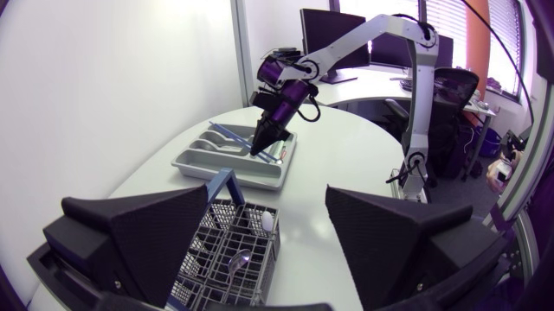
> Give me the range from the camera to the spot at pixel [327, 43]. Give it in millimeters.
1203 millimeters
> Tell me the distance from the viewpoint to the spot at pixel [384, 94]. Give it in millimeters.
1118 millimeters
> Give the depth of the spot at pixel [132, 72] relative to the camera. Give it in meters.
0.590 meters
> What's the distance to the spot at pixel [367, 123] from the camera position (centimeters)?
79.4 centimeters
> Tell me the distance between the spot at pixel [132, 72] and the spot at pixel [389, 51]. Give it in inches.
70.4 inches
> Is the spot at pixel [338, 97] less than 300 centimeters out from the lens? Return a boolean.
True
